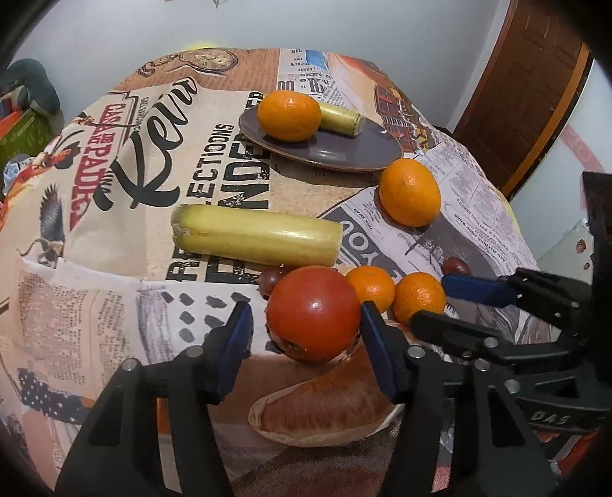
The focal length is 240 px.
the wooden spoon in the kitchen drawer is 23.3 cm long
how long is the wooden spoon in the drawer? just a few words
23.3 cm long

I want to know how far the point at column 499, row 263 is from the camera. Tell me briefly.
Roughly 7.7 inches.

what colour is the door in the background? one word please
brown

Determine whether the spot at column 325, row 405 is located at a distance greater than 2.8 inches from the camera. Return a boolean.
true

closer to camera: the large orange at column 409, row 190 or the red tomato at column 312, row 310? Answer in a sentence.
The closer one is the red tomato.

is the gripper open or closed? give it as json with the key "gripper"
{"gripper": "open"}

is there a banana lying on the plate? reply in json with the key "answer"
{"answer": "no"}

